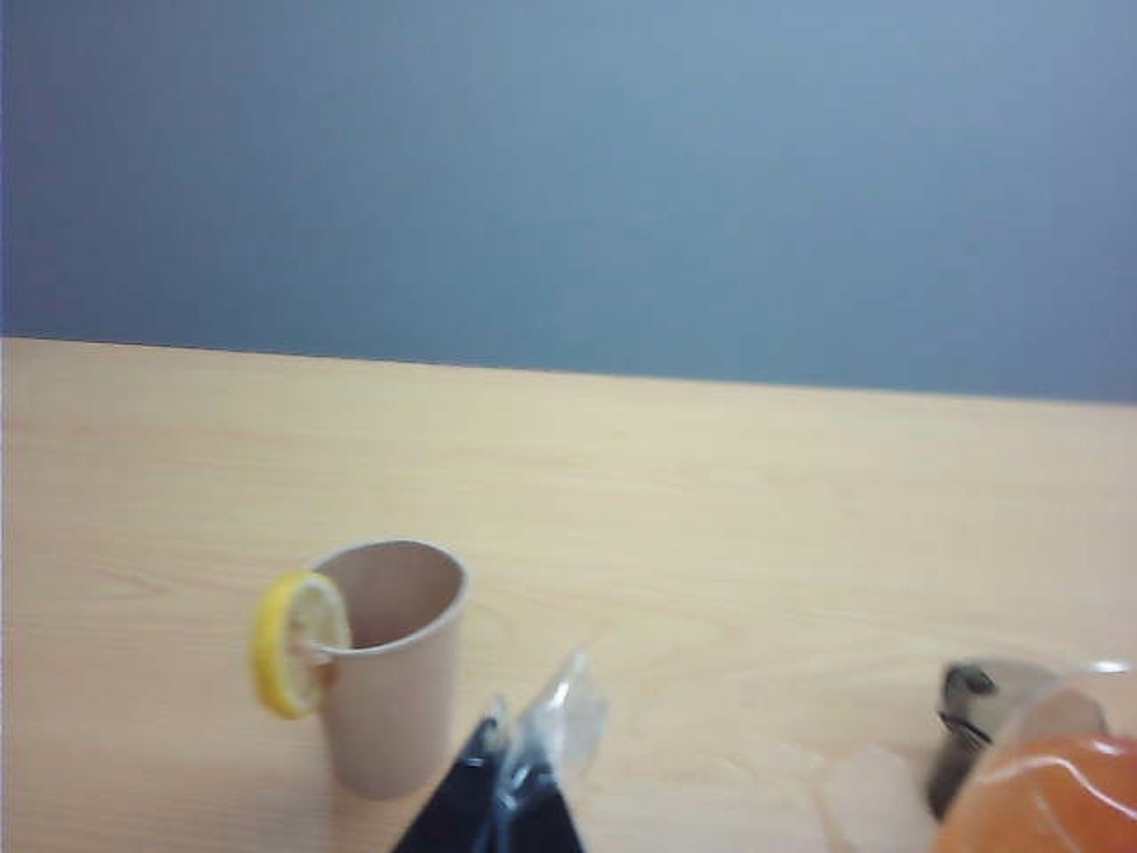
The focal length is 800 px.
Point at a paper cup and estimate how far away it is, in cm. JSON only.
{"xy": [397, 669], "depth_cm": 31.7}
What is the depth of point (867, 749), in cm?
38.6
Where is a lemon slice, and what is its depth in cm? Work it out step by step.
Location: (295, 642)
Endpoints: (261, 704), (328, 576)
Span in the image = sqrt((328 - 261)^2 + (704 - 576)^2) = 144 px
True span ≈ 5.4 cm
Distance from the camera = focal length * true span / span in the image = 800 * 5.4 / 144 = 30.0 cm
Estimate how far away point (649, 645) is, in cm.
44.7
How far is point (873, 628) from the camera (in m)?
0.47
